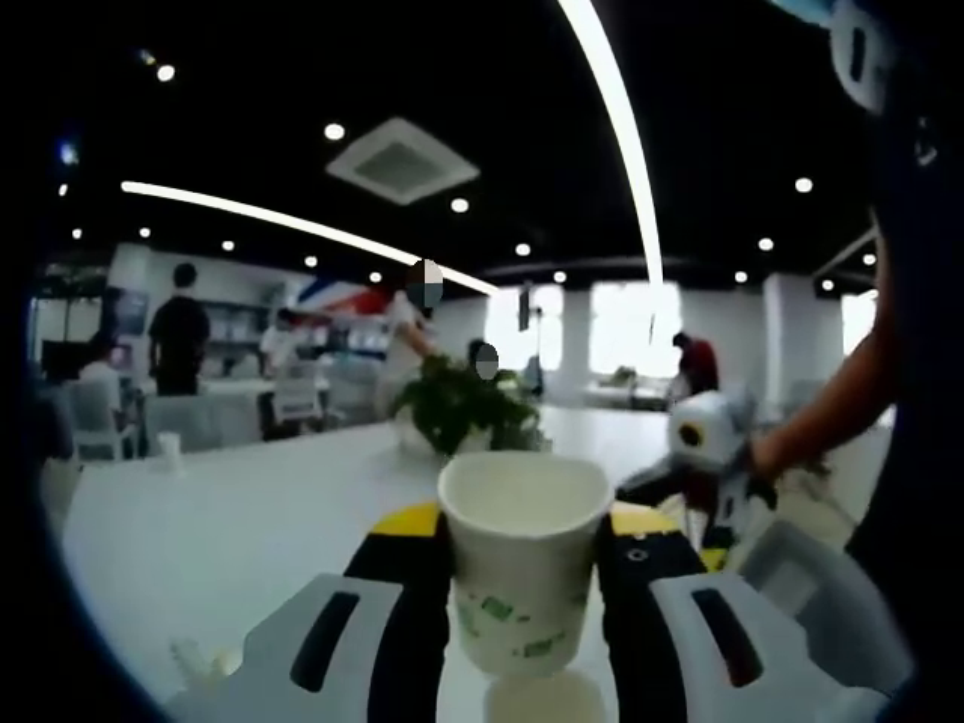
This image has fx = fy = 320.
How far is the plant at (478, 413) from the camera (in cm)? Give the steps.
Physical span ≈ 42.4 cm
Edges: (399, 395), (535, 427)
Span in the image = √((535 - 399)² + (427 - 395)²) = 140 px
Distance = focal length × physical span / span in the image = 320 × 42.4 / 140 = 96.9 cm
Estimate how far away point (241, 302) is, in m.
4.226
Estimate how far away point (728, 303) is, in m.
4.851
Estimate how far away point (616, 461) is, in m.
0.944
